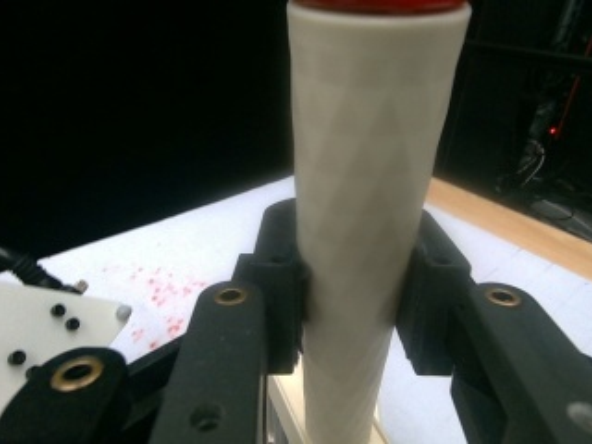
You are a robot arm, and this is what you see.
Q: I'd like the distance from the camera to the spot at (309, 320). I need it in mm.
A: around 91 mm
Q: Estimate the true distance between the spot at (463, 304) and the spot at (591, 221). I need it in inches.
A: around 77.6 in
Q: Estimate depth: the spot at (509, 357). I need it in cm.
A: around 5.5 cm
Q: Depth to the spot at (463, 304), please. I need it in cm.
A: around 7.3 cm
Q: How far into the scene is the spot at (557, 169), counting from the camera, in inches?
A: around 68.2 in
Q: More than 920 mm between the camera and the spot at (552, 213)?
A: yes
